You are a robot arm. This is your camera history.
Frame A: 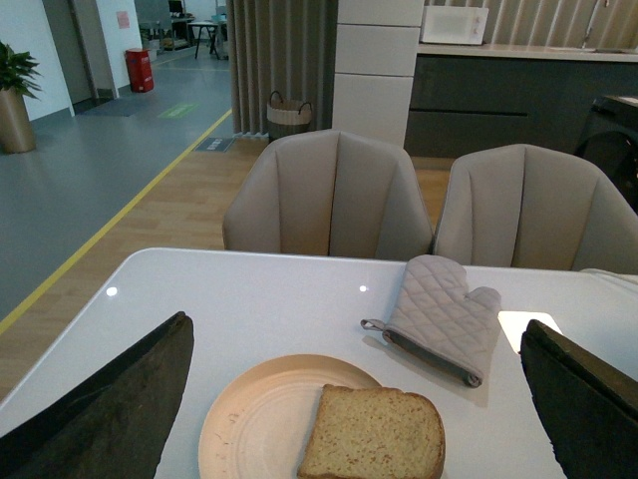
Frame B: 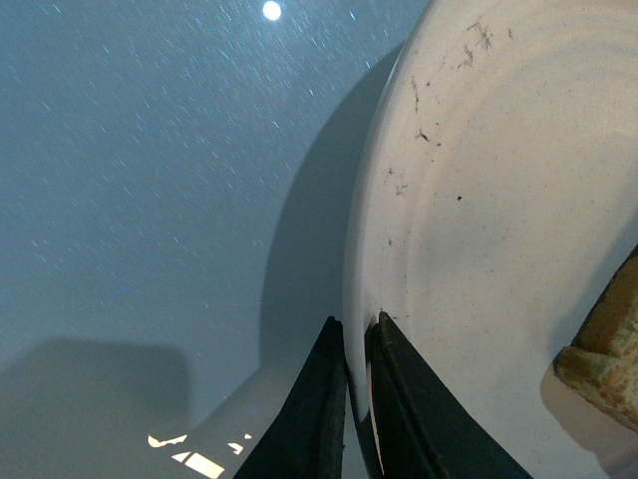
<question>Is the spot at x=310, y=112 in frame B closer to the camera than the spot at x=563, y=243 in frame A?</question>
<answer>yep</answer>
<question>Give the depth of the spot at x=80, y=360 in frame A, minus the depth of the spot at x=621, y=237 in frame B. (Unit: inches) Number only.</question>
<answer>16.2</answer>
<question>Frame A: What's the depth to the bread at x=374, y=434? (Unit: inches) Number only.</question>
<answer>16.2</answer>
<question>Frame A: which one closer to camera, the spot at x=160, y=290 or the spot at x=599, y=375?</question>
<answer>spot at x=599, y=375</answer>
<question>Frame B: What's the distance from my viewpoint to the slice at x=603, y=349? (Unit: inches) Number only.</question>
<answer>4.5</answer>
